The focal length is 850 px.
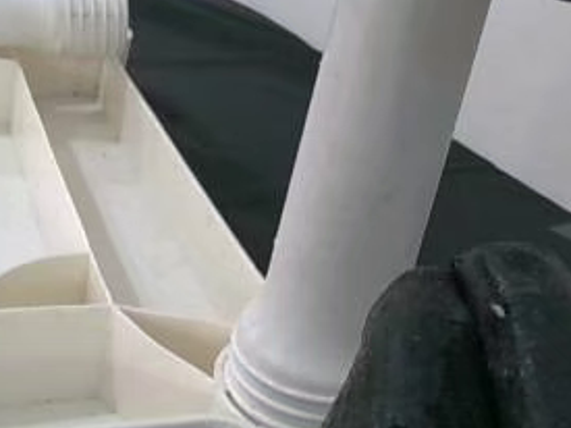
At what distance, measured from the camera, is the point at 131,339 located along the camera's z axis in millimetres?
226

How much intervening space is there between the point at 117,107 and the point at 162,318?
0.18m

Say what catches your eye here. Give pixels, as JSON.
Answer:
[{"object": "thread ridges", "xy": [268, 393]}]

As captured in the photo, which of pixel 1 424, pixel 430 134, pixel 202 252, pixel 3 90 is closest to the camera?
pixel 430 134

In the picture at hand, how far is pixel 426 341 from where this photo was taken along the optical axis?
0.233ft

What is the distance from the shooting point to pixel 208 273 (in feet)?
0.97

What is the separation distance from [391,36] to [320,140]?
29 millimetres

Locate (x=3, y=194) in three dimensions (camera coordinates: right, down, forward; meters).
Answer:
(-0.104, -0.008, 0.334)

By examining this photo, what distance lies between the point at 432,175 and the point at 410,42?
33 millimetres

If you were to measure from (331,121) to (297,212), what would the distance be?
0.076ft

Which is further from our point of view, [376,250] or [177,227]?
[177,227]

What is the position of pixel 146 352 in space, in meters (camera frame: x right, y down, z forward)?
(-0.035, 0.036, 0.224)

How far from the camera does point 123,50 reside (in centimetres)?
40.7

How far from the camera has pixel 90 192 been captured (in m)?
0.35

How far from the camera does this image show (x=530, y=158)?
50.6 cm

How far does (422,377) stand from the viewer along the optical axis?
6.8cm

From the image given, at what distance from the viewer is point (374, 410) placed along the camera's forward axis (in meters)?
0.07

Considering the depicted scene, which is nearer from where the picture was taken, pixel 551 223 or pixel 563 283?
pixel 563 283
